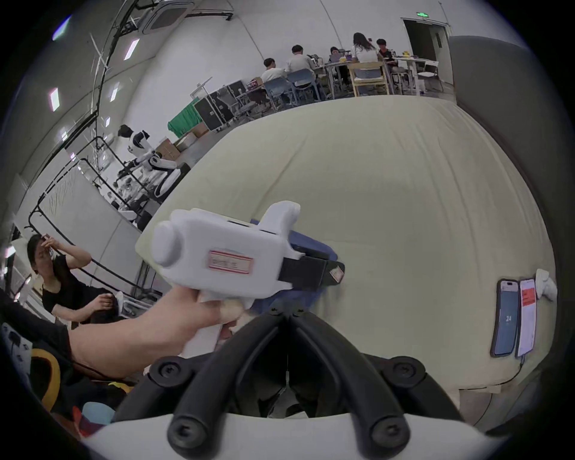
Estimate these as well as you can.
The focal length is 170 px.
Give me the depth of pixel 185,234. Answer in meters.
I'd estimate 0.116 m.
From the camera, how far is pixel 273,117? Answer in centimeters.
The depth is 119.1 cm.
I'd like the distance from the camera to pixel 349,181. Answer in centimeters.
Estimated at 43.8 cm.
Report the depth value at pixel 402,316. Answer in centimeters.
Approximately 21.7 cm.
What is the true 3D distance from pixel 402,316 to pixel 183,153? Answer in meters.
7.446 m or so.
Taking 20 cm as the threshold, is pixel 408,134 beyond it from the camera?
yes
